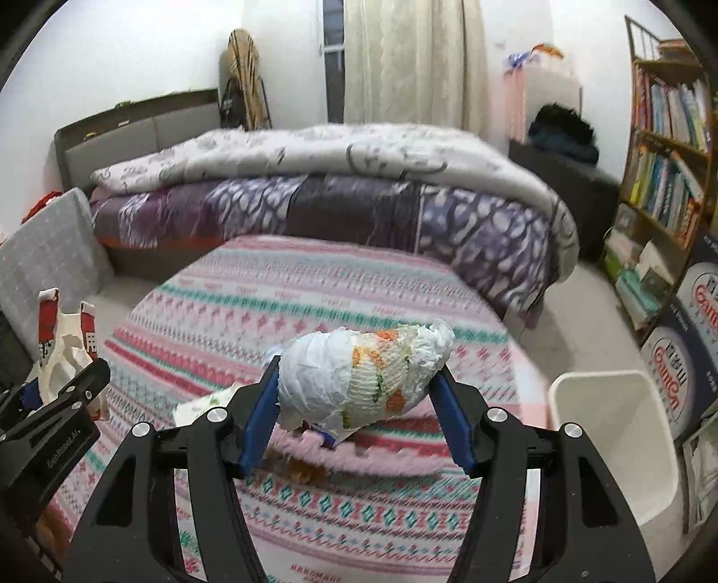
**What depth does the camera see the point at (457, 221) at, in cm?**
46.9cm

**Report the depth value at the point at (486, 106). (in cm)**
175.7cm

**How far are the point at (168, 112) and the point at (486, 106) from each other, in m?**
2.526m

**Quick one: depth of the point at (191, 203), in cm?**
62.3cm

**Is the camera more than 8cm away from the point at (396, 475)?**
yes

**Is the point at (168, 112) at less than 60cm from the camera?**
no

